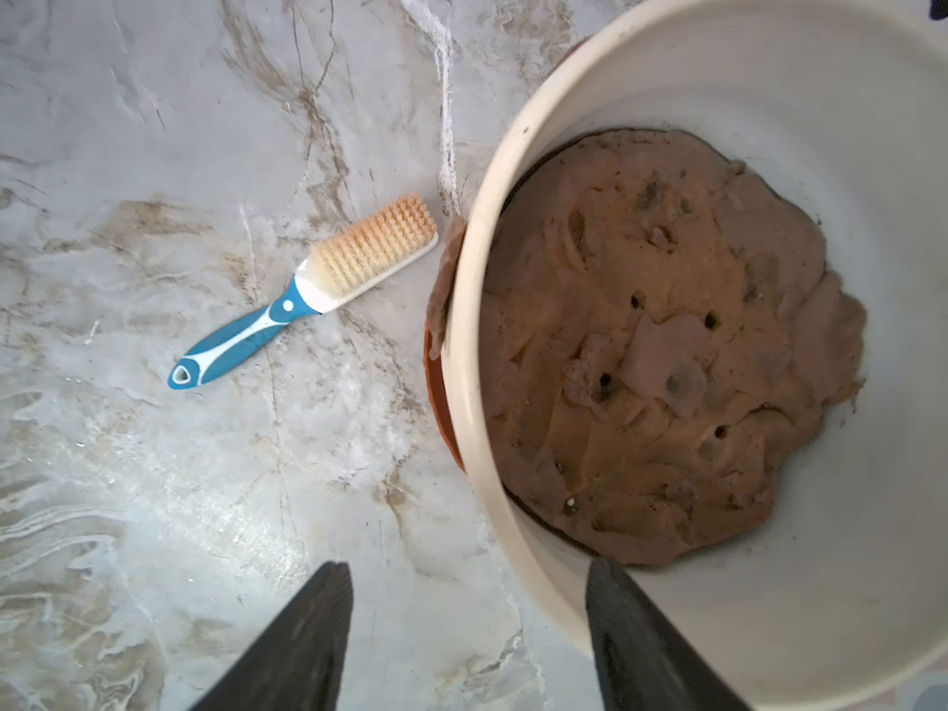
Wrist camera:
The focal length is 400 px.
**whats the distance gripper tips -> the scrub brush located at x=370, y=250
A: 140.8 centimetres
B: 72.0 centimetres
C: 36.8 centimetres
D: 18.8 centimetres**
D

